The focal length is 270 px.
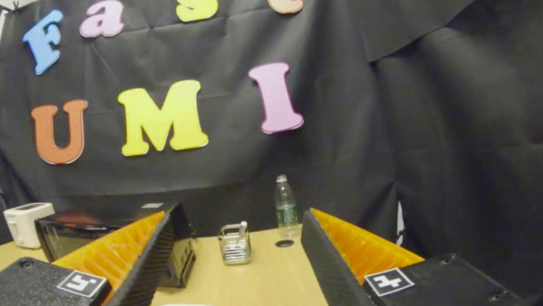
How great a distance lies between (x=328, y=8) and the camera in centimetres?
105.8

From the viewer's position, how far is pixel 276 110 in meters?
1.020

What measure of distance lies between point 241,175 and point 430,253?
0.825m

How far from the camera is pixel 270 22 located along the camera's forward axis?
1057mm

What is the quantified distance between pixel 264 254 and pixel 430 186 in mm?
609

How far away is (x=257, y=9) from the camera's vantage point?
106.1cm

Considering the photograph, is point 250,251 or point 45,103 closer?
point 250,251

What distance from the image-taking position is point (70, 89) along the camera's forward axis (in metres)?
0.942

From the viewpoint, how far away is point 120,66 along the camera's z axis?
98.9 centimetres

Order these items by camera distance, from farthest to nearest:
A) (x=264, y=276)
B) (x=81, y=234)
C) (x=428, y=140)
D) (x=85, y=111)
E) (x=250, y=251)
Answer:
(x=85, y=111) > (x=428, y=140) > (x=250, y=251) > (x=264, y=276) > (x=81, y=234)

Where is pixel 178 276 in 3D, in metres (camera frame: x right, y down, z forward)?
(-0.188, 0.318, 0.509)

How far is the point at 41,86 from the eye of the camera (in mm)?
915

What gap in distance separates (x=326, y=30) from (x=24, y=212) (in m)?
1.470

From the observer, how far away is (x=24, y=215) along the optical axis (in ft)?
1.960

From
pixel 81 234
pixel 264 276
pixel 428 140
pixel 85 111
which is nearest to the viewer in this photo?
pixel 81 234

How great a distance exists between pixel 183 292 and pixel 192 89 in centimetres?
85.5

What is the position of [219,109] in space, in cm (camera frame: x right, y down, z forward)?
(-20.5, -19.5, 103.3)

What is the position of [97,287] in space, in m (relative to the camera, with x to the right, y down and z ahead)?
(-0.058, 0.059, 0.070)

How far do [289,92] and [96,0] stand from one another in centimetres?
118.6

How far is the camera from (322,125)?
1.045 meters

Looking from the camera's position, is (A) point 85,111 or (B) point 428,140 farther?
(A) point 85,111

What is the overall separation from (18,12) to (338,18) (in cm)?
194.8

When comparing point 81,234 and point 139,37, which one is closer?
point 81,234
